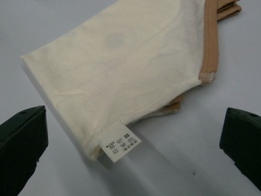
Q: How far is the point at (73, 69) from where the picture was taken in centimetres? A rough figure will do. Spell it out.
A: sixteen centimetres
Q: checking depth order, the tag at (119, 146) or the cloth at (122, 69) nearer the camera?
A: the tag
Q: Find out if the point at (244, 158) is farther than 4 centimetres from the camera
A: yes
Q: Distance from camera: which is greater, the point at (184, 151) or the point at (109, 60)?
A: the point at (109, 60)
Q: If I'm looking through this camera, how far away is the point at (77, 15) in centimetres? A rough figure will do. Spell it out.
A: twenty-two centimetres
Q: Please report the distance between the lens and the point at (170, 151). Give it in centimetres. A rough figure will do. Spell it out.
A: thirteen centimetres
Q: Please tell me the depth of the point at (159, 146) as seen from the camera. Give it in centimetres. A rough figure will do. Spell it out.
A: thirteen centimetres
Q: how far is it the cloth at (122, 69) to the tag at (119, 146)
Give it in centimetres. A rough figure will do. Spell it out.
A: eight centimetres
